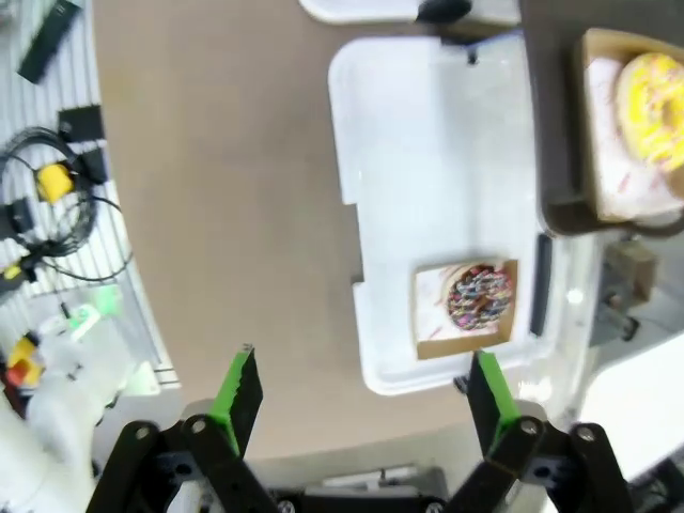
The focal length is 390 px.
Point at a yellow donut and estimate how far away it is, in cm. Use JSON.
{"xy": [649, 98], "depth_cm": 18.9}
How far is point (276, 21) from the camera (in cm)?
36.5
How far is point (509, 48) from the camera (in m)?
0.39
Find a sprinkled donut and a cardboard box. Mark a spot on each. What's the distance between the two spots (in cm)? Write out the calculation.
Sprinkled donut: pixel (481, 294), depth ~ 46.2 cm
Cardboard box: pixel (460, 341), depth ~ 51.4 cm
Gap across the image ~ 7.0 cm
Depth gap = 51.4 - 46.2 = 5.2 cm
Total distance = sqrt(gap across the image**2 + depth gap**2) = sqrt(7.0**2 + 5.2**2) = 8.7 cm
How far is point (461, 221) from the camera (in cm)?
46.2
